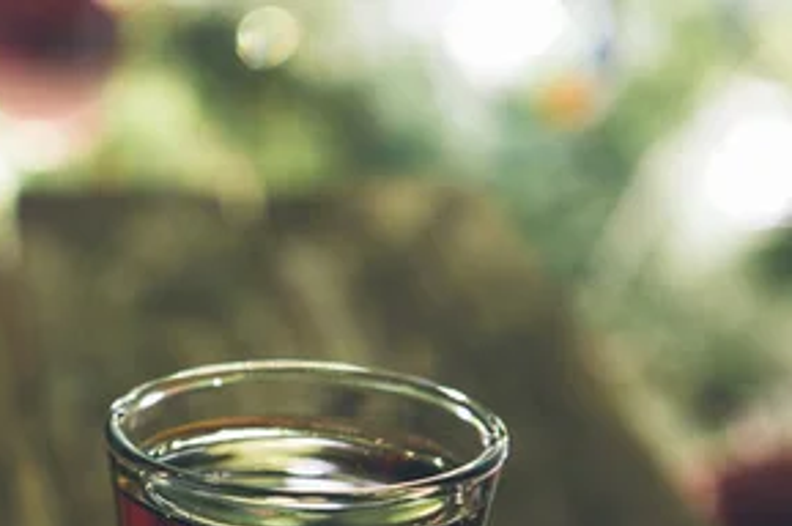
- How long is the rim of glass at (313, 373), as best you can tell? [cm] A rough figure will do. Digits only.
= 8
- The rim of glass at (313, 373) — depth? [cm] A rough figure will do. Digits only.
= 68
